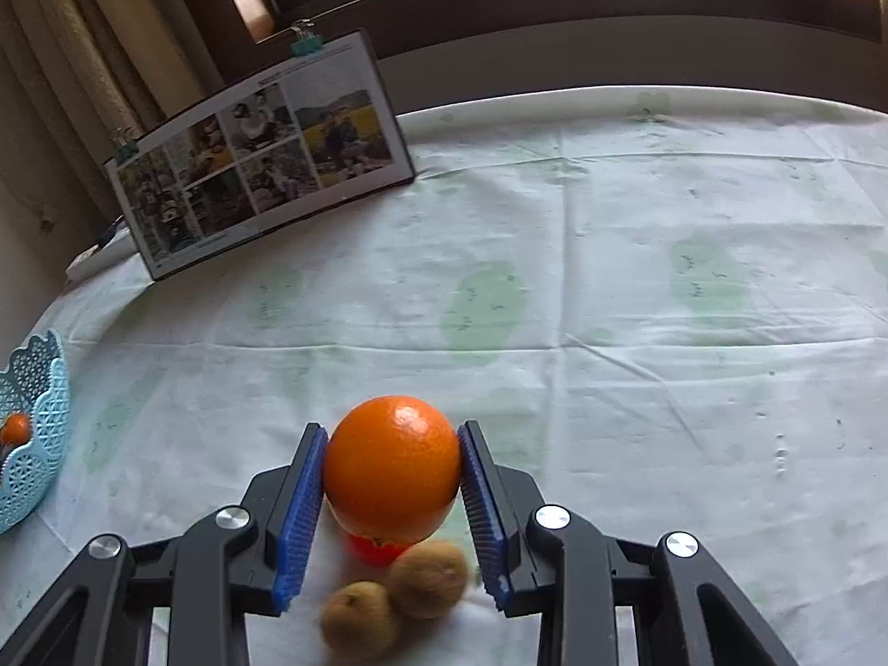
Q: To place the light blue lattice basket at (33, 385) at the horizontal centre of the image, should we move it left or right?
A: right
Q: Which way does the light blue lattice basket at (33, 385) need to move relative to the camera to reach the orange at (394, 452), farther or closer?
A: closer
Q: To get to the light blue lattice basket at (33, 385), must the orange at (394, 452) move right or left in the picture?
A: left
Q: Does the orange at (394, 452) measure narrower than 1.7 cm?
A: Nope.
